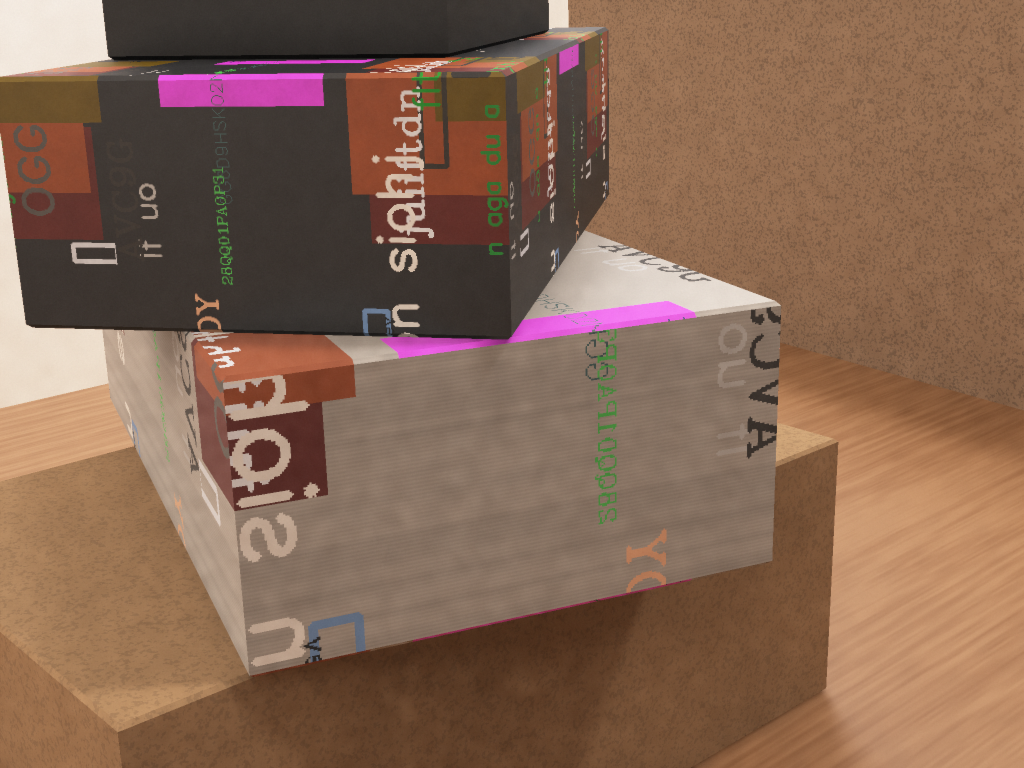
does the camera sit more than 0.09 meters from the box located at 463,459 yes
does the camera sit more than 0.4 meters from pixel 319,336 no
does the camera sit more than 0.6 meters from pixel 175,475 no
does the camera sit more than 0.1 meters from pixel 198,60 yes
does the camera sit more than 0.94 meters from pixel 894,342 no
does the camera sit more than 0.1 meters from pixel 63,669 yes
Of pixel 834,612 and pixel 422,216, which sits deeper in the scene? pixel 834,612
